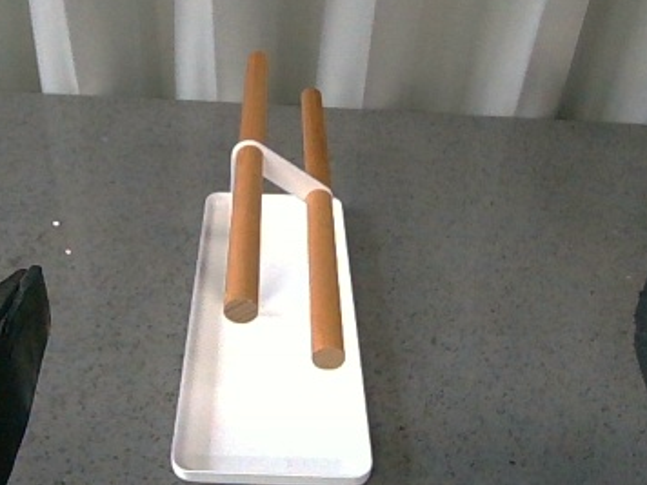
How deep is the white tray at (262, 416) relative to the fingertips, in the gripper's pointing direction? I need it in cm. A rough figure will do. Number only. 20
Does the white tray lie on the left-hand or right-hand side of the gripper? left
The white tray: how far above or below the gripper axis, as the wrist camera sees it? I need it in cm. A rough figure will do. down: 27
